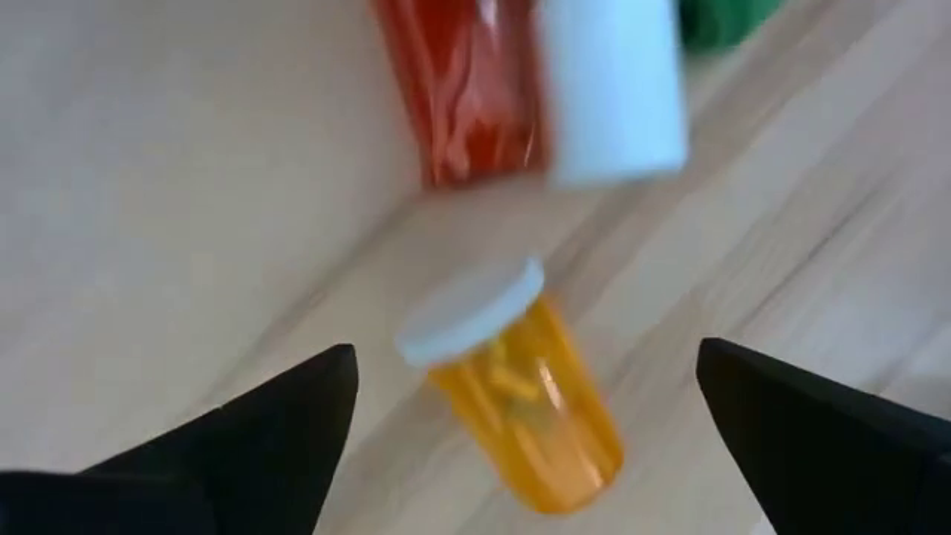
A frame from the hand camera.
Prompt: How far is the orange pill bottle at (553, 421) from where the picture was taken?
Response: 13.1cm.

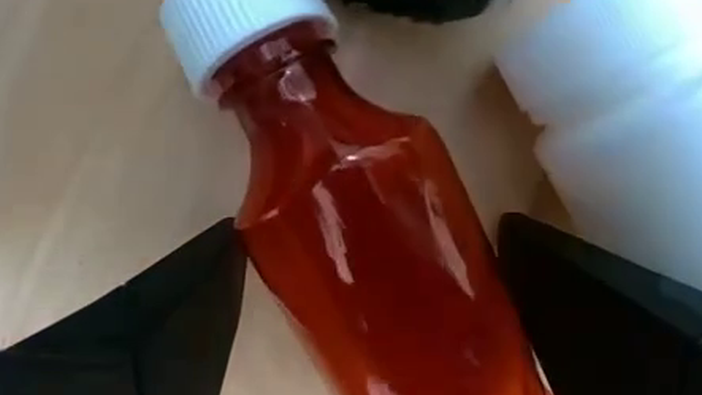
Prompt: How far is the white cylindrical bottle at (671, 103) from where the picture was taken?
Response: 7.7cm.

